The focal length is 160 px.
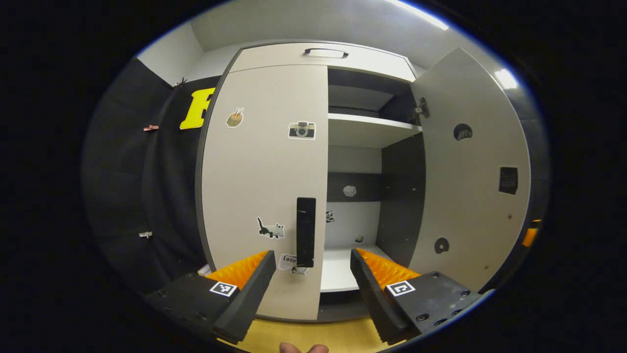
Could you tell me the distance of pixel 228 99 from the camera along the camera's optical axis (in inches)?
10.68

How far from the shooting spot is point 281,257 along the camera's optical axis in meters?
0.274

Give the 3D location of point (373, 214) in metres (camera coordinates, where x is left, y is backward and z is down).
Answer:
(-0.244, -0.583, 0.161)

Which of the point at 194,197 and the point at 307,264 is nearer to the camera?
the point at 307,264

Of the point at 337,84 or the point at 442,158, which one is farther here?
the point at 337,84

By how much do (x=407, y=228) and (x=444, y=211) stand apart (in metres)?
0.168

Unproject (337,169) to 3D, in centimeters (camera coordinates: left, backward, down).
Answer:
(-9.3, -57.7, -3.7)

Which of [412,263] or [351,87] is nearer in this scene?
[412,263]

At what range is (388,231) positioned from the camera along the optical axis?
0.486m

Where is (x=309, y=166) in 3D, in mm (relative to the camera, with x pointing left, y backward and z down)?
(6, -274, -23)

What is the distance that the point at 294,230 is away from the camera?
274 millimetres

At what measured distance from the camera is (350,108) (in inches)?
22.11

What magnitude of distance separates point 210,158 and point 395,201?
1.751ft

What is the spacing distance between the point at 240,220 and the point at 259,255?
162 mm

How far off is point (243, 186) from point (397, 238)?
1.530 ft

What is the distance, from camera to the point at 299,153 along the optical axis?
27.4cm

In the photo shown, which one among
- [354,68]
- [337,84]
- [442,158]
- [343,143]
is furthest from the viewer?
[343,143]

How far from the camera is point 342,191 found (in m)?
0.580

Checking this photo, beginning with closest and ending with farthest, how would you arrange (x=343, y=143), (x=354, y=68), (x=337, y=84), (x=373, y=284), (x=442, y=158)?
(x=373, y=284) < (x=442, y=158) < (x=354, y=68) < (x=337, y=84) < (x=343, y=143)

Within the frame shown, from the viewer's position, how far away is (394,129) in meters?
0.338

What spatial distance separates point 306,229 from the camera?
239 mm

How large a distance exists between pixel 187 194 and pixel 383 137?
921mm

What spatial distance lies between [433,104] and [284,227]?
428 mm
